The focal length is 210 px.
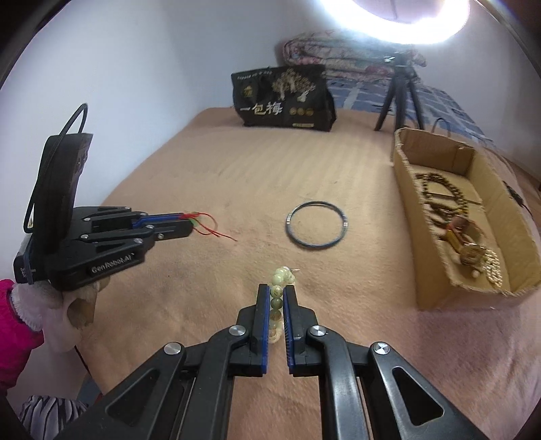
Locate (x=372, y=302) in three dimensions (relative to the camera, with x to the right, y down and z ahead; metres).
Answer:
(0.092, 0.061, 0.167)

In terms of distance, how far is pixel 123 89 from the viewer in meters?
0.340

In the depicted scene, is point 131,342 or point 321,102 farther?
point 321,102

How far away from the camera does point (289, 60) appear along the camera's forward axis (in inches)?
32.00

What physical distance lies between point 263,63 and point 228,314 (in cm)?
108.6

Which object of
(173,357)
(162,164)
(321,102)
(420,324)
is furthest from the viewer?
(162,164)

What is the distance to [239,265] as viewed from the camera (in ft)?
0.722

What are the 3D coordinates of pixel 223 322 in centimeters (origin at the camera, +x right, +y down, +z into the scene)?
(-4.6, 8.3, 18.3)

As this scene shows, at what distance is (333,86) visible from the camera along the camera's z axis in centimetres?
69.9

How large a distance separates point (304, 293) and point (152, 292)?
179mm

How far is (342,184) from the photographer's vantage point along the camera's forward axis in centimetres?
27.3

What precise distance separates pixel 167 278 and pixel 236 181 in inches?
7.06

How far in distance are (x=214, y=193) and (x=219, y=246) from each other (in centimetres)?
10.8

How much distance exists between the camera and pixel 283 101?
0.381 meters

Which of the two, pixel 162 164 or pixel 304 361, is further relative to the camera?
pixel 162 164

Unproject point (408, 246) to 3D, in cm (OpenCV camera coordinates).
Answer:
(14.9, 1.2, 19.2)

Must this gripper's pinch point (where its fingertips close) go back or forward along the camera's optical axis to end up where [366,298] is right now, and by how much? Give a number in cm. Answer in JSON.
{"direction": "forward", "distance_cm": 4.2}

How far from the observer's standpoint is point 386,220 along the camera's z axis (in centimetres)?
21.9

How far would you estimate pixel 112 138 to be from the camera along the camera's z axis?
0.379m

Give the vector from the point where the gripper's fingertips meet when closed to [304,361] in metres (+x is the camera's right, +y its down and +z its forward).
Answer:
(0.011, 0.009, -0.065)

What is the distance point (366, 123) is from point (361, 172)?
0.220 m

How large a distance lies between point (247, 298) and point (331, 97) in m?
0.412

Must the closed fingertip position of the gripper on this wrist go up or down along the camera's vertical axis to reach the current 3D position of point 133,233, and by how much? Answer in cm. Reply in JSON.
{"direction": "up", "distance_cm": 3.8}

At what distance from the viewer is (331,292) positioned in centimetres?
18.2

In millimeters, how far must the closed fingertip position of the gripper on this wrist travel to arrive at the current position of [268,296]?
21

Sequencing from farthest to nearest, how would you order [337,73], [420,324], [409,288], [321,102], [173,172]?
[337,73]
[173,172]
[321,102]
[409,288]
[420,324]

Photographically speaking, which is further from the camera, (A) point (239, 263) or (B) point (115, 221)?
(A) point (239, 263)
